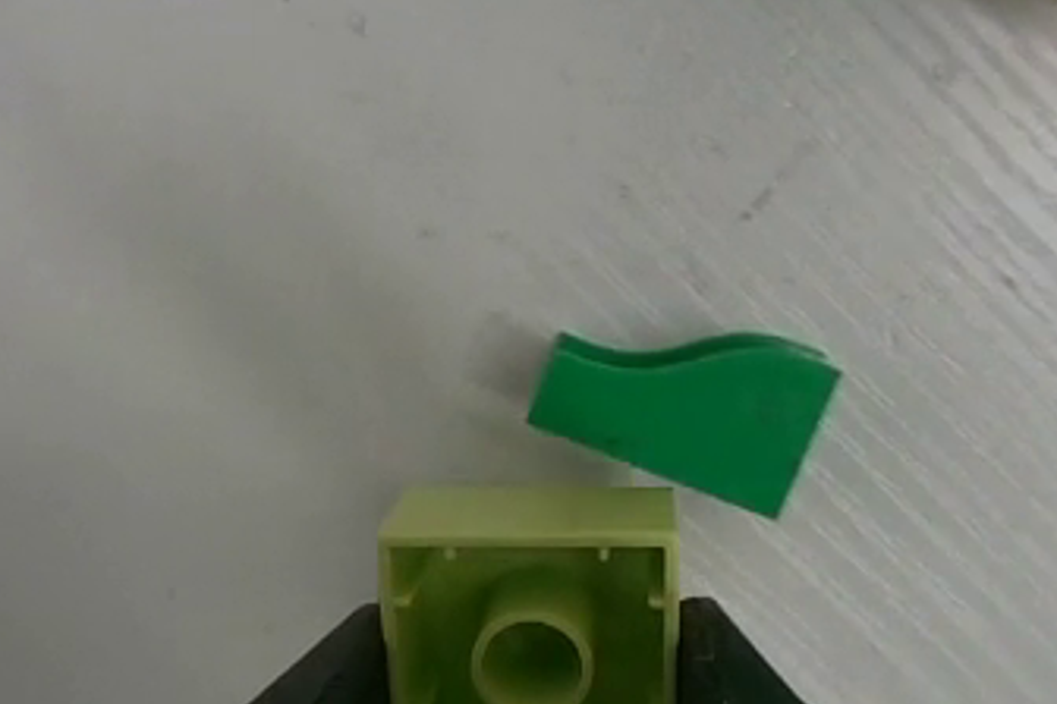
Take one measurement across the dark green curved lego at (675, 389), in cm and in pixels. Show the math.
Real size ≈ 3.3 cm
Opposite edges: (555, 343), (813, 442)
Size in pixels = √((813 − 555)² + (442 − 343)²) = 276 px
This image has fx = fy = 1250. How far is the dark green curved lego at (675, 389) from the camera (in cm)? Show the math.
Depth = focal length × real size / size in pixels = 1250 × 3.3 / 276 = 14.9 cm
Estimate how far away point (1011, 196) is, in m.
0.15
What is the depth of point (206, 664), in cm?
17.0
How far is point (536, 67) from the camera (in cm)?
14.9
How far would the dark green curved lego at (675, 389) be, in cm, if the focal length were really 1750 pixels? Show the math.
Depth = focal length × real size / size in pixels = 1750 × 3.3 / 276 = 20.9 cm
